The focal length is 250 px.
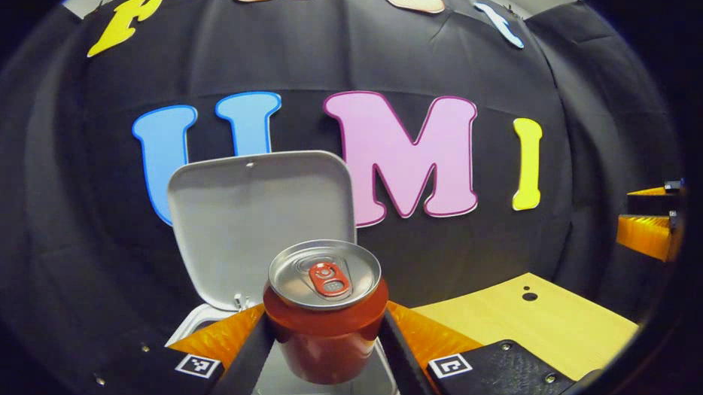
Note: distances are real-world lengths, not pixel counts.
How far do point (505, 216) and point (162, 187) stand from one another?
855mm

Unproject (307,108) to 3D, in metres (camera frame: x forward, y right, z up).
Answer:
(0.452, -0.085, 0.205)

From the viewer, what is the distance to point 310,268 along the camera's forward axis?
11.0cm

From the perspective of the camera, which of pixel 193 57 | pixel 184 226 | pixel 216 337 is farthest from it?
pixel 193 57

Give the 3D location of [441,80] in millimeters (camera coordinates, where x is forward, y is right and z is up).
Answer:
(484, 222, 316)

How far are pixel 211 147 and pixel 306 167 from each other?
1.036ft

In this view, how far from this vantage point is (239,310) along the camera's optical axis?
23.4 cm

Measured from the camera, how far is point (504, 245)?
1.947 feet

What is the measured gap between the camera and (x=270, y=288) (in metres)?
0.109

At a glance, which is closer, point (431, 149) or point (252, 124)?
point (252, 124)

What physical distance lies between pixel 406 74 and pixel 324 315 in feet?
1.800

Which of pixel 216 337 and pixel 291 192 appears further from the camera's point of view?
pixel 291 192

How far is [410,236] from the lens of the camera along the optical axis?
53.6cm

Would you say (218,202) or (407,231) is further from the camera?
(407,231)

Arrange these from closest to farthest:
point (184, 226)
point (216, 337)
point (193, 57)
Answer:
point (216, 337) < point (184, 226) < point (193, 57)

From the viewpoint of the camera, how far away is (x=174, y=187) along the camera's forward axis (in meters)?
0.194

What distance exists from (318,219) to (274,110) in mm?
319

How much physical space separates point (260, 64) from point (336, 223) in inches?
16.86

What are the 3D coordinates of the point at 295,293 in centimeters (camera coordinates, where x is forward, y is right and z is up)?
(9.8, -2.4, -4.9)

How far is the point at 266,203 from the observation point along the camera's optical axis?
0.743ft

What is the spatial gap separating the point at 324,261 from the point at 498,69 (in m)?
0.729

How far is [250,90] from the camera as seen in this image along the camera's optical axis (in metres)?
0.419

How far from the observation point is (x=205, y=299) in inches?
8.75
